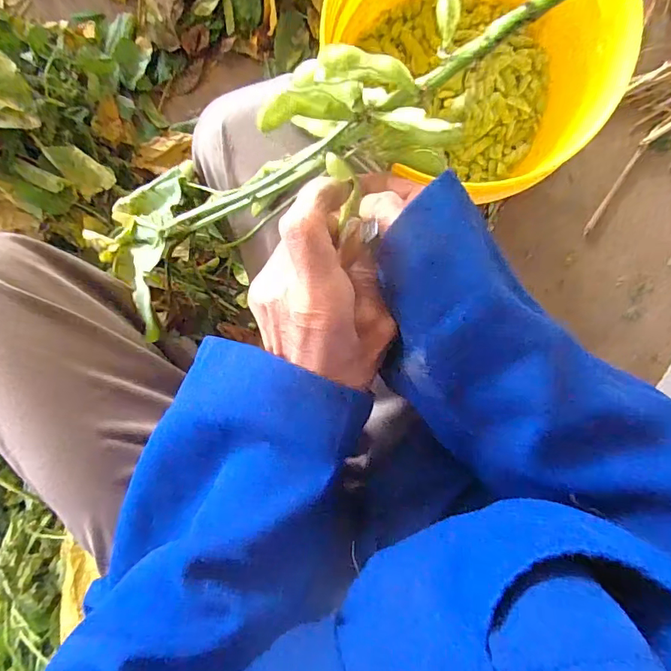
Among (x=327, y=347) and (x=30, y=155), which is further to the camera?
(x=30, y=155)

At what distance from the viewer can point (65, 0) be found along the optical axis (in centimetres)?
63.2

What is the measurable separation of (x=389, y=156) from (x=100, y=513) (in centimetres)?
29.9

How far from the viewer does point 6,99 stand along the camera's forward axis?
0.472 meters

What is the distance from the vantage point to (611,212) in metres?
0.650

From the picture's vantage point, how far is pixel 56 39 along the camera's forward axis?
59.3 cm

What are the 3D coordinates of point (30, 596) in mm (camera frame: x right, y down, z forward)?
(-343, 293, 508)

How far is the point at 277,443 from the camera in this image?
9.85 inches

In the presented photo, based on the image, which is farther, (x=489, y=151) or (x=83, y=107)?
(x=83, y=107)

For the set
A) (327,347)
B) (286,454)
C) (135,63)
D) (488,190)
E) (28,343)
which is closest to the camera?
(327,347)

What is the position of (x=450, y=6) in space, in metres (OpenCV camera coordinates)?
(0.058, -0.166, 0.237)

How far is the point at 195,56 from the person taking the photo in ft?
2.051

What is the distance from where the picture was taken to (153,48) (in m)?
0.624

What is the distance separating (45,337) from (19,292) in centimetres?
3.5

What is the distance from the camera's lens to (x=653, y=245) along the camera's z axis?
2.151 ft

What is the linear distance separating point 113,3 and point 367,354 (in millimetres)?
698

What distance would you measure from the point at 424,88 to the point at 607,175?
1.725ft

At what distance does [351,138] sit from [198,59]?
487 millimetres

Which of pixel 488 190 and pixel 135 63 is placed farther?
pixel 135 63

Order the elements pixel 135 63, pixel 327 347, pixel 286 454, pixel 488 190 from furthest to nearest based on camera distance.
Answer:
pixel 135 63 → pixel 488 190 → pixel 286 454 → pixel 327 347

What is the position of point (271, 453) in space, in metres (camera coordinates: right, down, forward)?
(-0.035, 0.064, 0.250)

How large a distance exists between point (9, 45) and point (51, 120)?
99 millimetres

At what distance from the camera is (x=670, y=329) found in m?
0.659
